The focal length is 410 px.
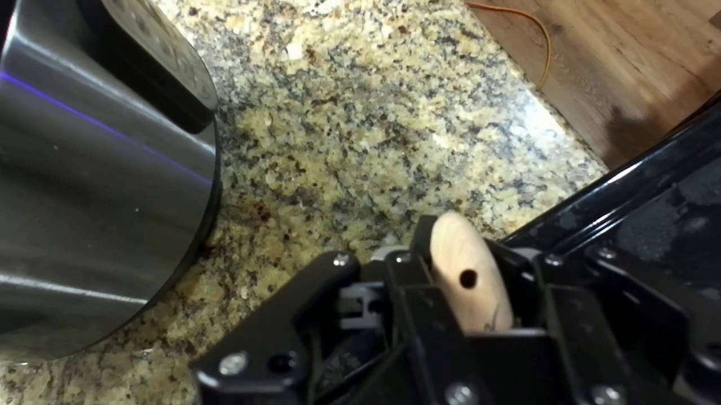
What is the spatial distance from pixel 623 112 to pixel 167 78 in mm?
1270

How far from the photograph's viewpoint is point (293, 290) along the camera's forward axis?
0.12 m

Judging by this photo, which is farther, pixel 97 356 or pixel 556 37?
pixel 556 37

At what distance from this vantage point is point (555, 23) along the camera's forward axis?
1.25 m

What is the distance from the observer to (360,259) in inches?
10.89

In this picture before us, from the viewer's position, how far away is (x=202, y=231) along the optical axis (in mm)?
265

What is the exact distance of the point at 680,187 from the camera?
20.8 centimetres

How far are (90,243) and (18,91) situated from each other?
7.7 centimetres

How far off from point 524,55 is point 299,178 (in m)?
1.16

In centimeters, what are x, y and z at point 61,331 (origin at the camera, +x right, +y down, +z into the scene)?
(-16.0, 6.8, 21.9)

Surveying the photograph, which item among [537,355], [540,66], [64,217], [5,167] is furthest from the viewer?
[540,66]

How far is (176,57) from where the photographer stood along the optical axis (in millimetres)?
218

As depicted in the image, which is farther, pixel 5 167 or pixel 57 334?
pixel 57 334

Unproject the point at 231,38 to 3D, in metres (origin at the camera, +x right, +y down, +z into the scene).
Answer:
(-0.109, -0.137, 0.342)

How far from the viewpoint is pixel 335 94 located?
0.31 metres

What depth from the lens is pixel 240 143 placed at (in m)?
0.32

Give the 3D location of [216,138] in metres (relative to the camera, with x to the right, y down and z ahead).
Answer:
(-0.096, -0.043, 0.269)

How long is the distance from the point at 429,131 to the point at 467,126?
2.7cm

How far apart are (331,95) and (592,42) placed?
120.9cm

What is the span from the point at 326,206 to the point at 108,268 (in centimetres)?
13.5

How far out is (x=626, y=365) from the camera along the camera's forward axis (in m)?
0.08

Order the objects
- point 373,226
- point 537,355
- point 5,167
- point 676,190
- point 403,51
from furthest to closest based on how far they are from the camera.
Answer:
point 403,51
point 373,226
point 676,190
point 5,167
point 537,355

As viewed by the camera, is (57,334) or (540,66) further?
(540,66)
